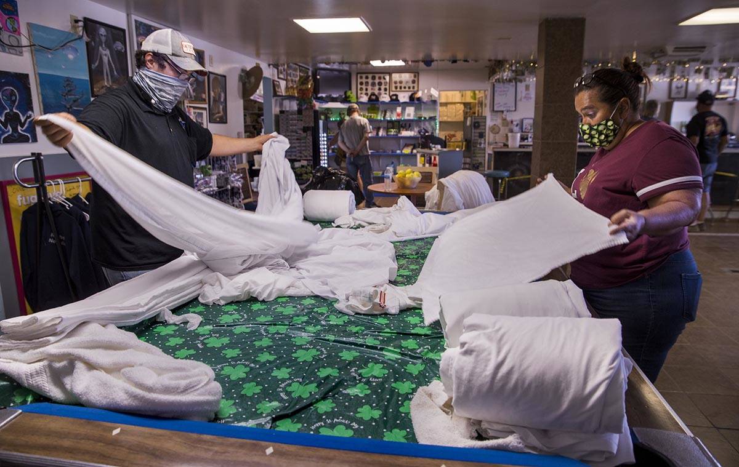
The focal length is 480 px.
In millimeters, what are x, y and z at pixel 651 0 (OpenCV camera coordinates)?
(2437, -2014, 4172)

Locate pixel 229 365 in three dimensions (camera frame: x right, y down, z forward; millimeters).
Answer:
(-452, 425, 1555)

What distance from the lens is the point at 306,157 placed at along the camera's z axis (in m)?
8.97

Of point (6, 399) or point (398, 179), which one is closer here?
point (6, 399)

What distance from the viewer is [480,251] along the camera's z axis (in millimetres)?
2006

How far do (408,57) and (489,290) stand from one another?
6.77 meters

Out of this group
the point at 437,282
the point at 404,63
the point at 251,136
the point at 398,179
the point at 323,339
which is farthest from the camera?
the point at 404,63

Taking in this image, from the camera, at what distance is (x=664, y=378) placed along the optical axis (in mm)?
2926

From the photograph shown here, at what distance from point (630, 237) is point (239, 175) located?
5.28 m

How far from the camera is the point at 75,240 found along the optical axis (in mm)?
2689

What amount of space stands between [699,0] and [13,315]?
589 centimetres

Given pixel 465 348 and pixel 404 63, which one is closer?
pixel 465 348

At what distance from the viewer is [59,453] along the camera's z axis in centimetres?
104

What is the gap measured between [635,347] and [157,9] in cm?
442

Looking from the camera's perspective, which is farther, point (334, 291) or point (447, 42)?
point (447, 42)

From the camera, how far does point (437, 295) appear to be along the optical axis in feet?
6.57

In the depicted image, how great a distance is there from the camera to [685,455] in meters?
1.06

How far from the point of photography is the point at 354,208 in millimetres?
4199

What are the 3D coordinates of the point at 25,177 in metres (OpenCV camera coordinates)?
(-2.27, -0.37, 3.18)

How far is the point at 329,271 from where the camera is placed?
96.0 inches

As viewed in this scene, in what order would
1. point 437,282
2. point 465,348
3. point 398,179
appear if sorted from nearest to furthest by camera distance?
1. point 465,348
2. point 437,282
3. point 398,179

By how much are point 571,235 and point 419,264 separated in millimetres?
1248

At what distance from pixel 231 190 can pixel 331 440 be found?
5.18 metres
